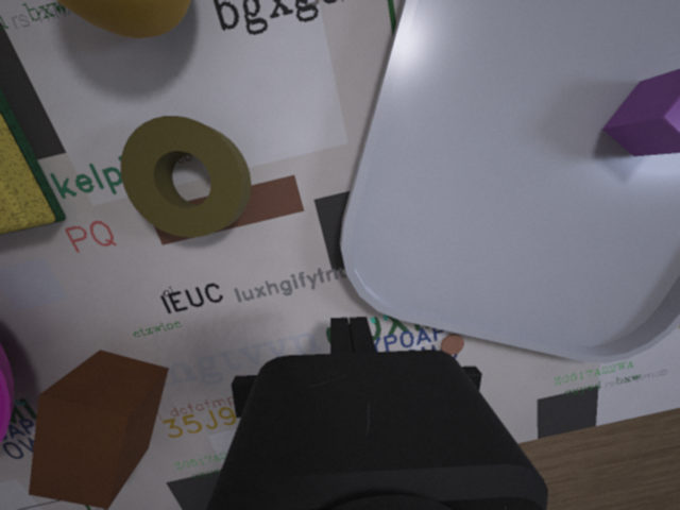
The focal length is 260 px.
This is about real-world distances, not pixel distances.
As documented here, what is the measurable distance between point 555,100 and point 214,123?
0.214 meters

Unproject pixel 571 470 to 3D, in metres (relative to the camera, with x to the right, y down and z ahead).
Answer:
(1.167, 1.086, 1.303)

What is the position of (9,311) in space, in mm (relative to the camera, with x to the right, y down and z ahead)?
(-239, 41, 186)

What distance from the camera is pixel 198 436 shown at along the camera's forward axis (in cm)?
22.6

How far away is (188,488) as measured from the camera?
242 mm

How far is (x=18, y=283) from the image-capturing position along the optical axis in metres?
0.181

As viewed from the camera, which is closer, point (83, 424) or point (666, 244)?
point (83, 424)

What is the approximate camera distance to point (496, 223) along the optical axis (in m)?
0.183

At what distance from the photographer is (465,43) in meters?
0.152

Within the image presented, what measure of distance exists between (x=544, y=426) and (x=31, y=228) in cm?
44.1

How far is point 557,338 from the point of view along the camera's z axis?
0.212 m

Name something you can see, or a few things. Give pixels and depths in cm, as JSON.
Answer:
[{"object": "cube", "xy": [649, 117], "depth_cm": 14.4}, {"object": "coin", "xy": [453, 344], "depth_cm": 21.0}, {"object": "tray", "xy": [520, 177], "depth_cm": 17.5}, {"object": "block", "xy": [95, 428], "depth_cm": 16.5}]

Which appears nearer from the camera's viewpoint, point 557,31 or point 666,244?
point 557,31

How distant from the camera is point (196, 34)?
0.481ft

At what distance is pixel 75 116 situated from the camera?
15.5cm

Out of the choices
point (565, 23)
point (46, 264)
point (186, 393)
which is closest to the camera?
point (565, 23)

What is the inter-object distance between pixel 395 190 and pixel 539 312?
153 millimetres

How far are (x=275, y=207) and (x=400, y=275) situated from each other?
0.331ft
